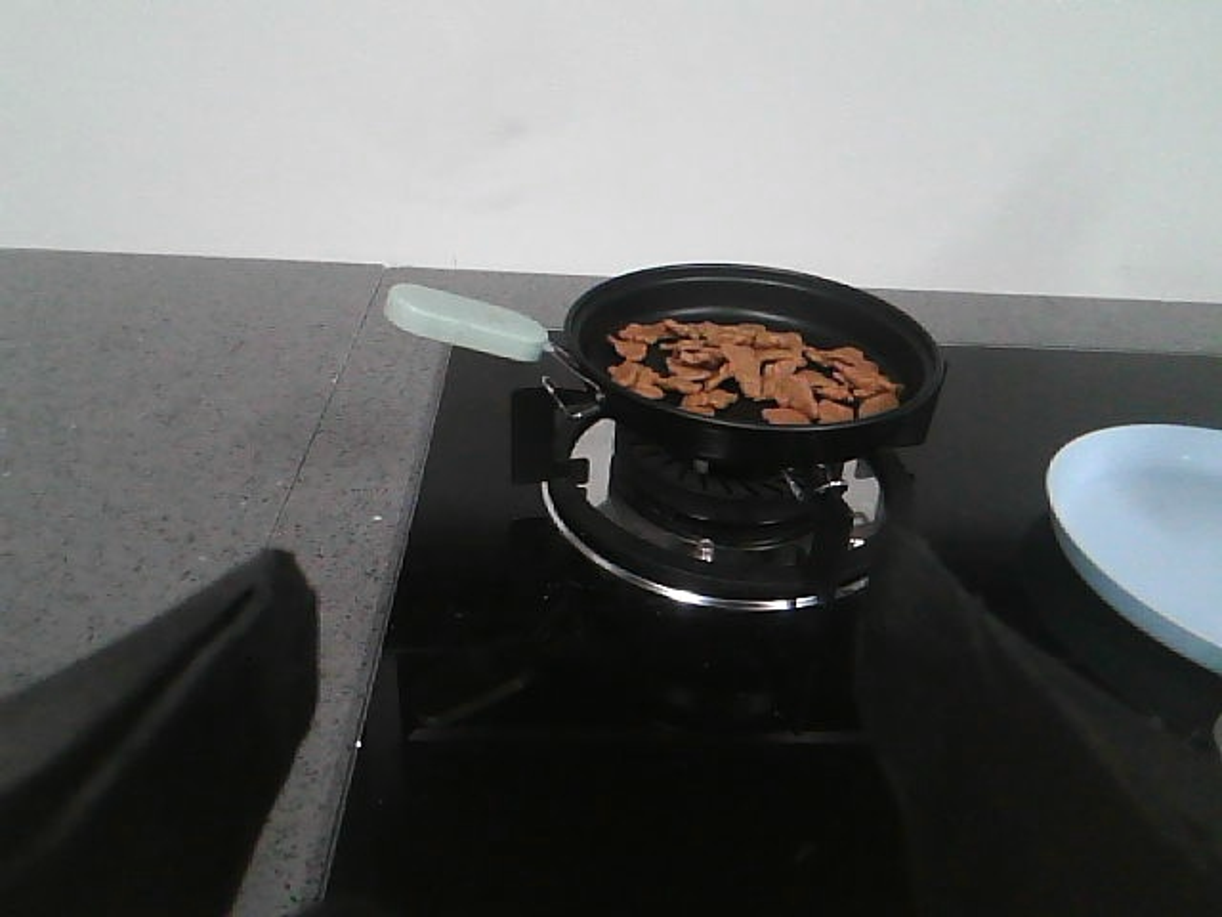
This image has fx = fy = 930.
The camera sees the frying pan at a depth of 46.8 centimeters.
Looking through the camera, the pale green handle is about 35.3 centimeters away.
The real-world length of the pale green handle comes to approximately 6.4 centimeters.
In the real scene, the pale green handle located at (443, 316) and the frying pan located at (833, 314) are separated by 20.9 centimeters, point to point.
